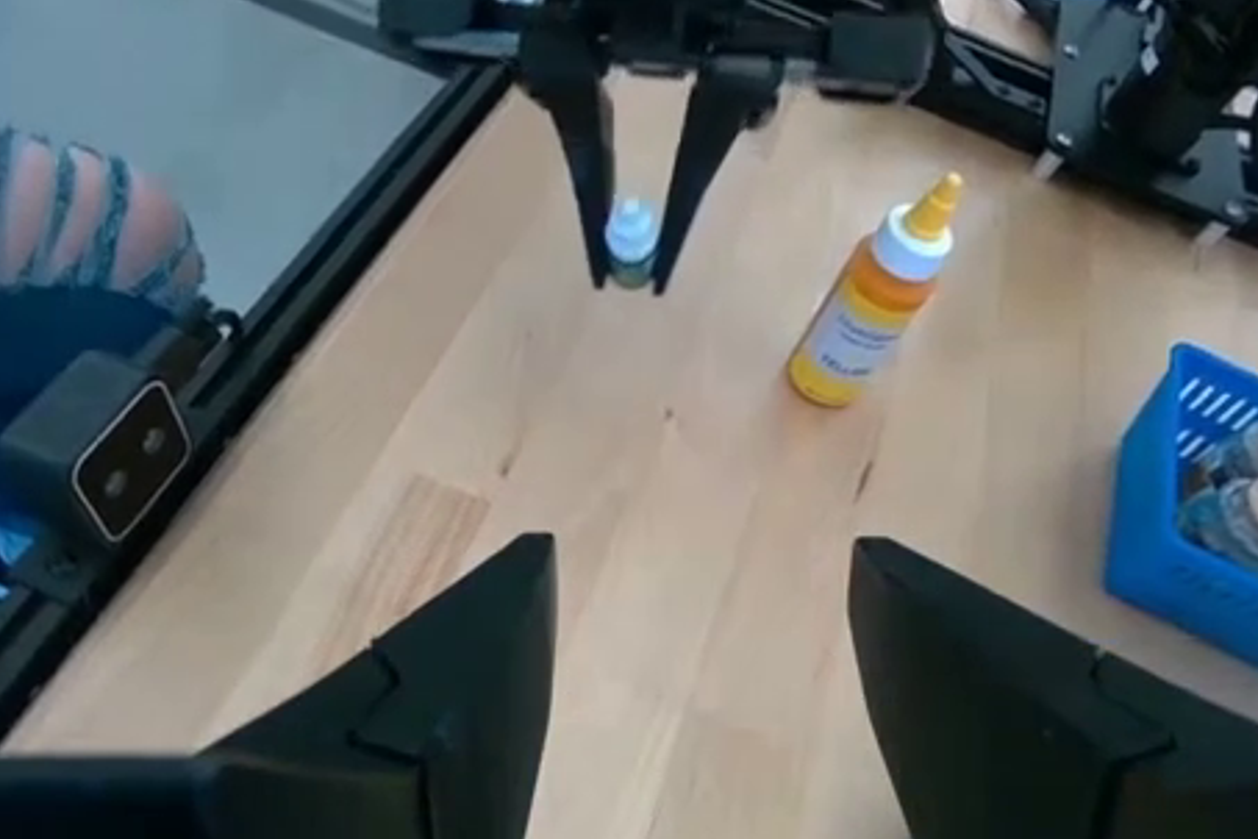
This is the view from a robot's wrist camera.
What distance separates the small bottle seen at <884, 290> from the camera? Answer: 13.6 in
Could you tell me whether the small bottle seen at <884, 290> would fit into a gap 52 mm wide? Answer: yes
